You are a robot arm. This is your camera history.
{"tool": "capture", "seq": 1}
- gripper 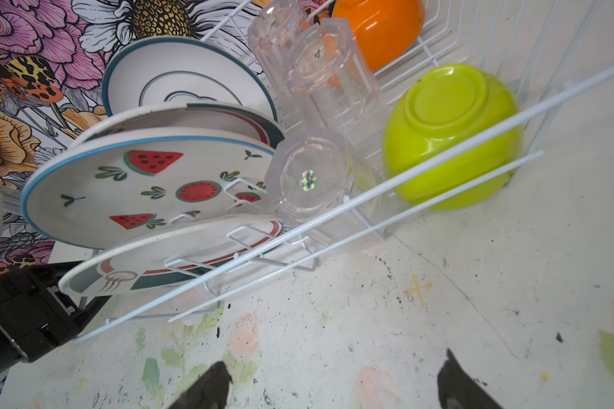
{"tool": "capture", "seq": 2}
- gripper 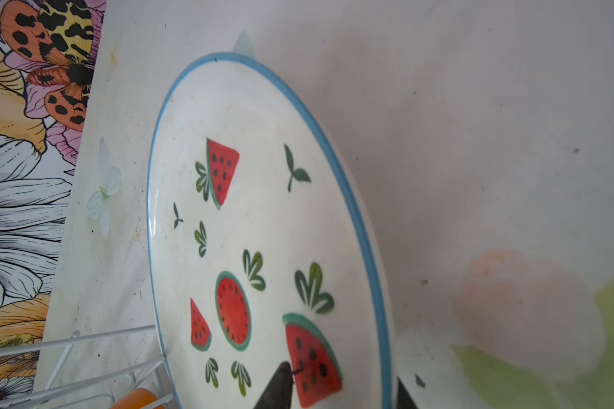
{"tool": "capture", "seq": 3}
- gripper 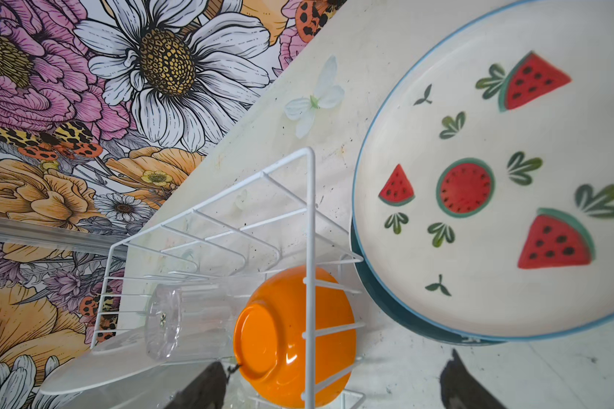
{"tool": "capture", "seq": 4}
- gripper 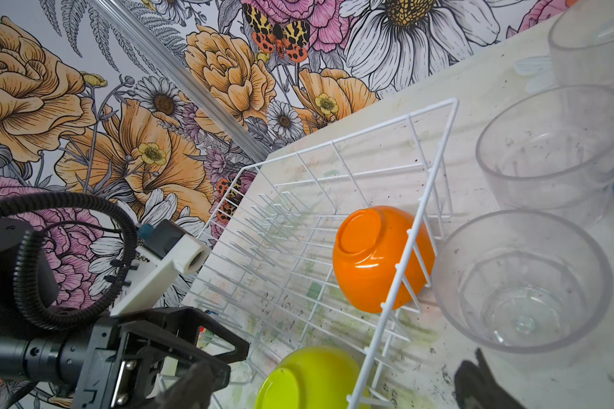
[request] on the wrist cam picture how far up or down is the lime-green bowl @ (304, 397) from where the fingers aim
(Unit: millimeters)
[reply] 103 mm down
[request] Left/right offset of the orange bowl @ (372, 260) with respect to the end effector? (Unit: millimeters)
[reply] 39 mm right
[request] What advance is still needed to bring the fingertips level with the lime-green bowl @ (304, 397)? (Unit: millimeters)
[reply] 56 mm
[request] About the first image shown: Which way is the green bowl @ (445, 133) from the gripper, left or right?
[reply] Right
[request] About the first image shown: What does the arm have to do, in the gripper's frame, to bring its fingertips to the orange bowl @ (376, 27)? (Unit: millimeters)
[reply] 50 mm right, 154 mm up, 265 mm forward
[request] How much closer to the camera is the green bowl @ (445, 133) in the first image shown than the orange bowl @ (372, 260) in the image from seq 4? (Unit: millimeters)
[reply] 69 mm
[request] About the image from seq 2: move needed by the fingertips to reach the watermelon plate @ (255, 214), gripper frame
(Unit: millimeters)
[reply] 40 mm left, 36 mm up, 62 mm forward
